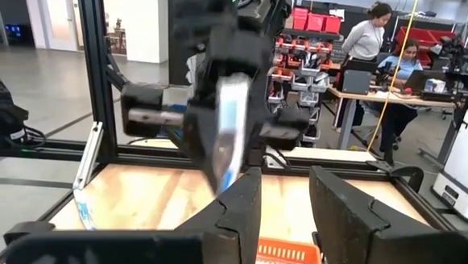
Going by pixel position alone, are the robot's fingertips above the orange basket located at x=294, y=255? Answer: yes
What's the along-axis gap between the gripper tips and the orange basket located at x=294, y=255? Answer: approx. 19.4 centimeters
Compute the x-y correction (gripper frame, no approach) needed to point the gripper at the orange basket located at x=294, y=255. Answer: 4.1 centimeters right, then 24.5 centimeters down
